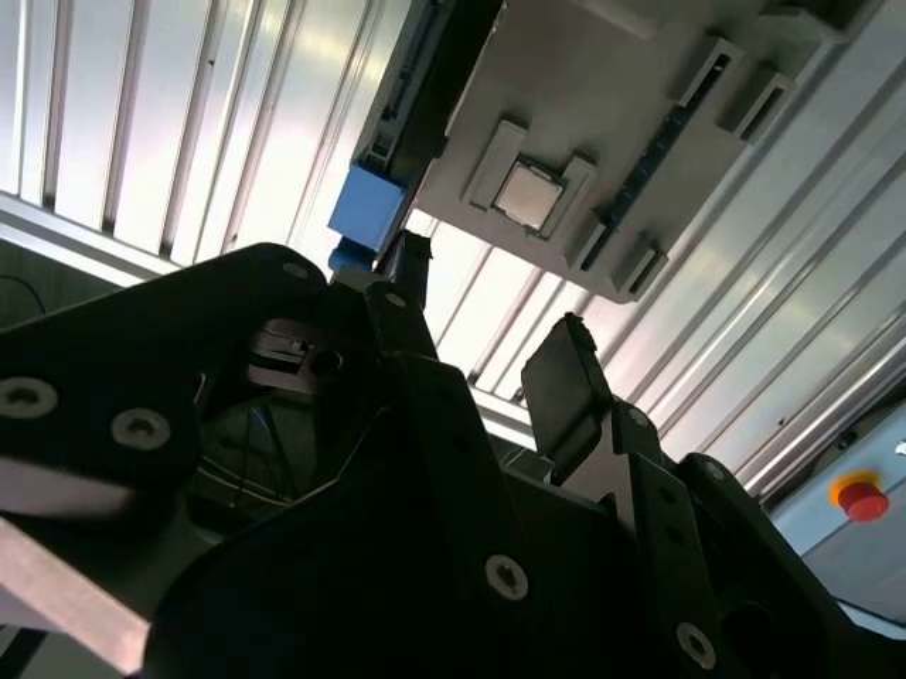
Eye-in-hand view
the red button real width = 0.027m
estimated depth of the red button = 0.402m
